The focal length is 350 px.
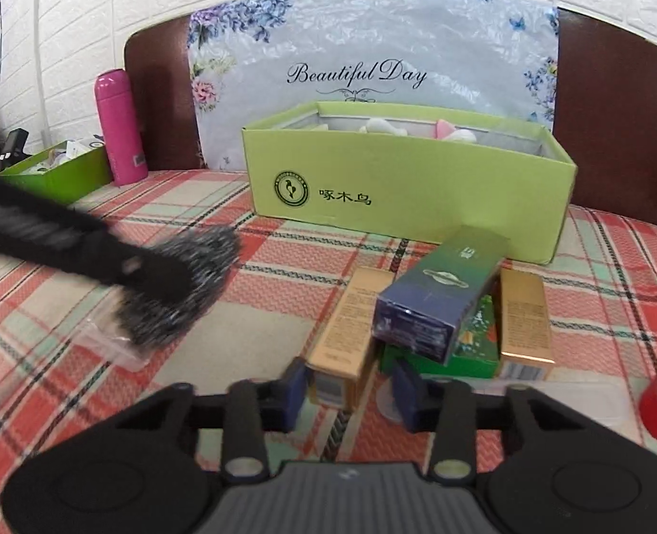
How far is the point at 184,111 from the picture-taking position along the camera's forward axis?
478 mm

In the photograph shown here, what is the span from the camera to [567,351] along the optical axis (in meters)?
0.18

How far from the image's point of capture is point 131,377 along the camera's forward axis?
0.18 meters

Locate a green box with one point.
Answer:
(461,352)

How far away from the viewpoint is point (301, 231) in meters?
0.31

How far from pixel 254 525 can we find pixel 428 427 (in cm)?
6.3

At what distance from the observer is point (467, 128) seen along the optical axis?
353 millimetres

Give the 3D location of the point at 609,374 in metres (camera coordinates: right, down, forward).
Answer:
(0.172, 0.065, 0.160)

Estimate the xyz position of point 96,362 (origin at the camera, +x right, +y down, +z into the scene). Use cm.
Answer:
(-15.5, 6.1, 19.2)

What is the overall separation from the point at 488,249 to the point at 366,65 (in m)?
0.28

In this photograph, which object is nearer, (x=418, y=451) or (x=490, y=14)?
(x=418, y=451)

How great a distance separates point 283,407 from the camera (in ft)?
0.30

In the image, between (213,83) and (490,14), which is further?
(213,83)

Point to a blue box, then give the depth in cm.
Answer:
[435,295], 15.7 cm

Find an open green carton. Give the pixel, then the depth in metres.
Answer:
(409, 194), 0.267 metres

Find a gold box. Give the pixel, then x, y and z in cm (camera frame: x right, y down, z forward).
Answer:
(342, 347), at (0.6, 3.6, 15.8)

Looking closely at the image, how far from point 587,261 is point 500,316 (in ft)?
0.51

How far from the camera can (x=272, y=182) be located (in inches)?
12.36

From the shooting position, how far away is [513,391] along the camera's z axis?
8.3 cm

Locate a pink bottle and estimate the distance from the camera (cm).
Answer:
(120, 128), 46.5 cm

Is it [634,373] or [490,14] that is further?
[490,14]

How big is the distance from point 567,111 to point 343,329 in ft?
1.21
